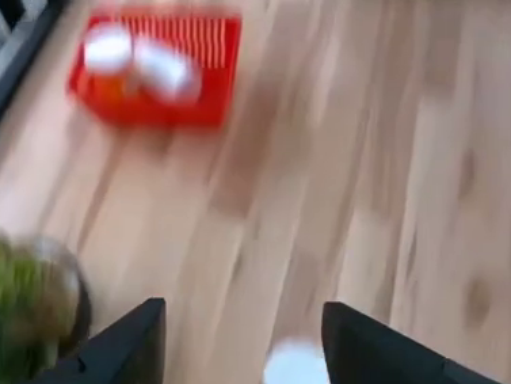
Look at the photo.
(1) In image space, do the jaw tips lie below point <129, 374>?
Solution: no
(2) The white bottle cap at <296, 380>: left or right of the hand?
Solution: right
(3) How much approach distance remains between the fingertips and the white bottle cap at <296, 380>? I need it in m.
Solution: around 0.132 m
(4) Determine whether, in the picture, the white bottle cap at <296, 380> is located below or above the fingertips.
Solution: below
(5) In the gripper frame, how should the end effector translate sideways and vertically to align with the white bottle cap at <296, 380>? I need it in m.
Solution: right 0.043 m, down 0.115 m
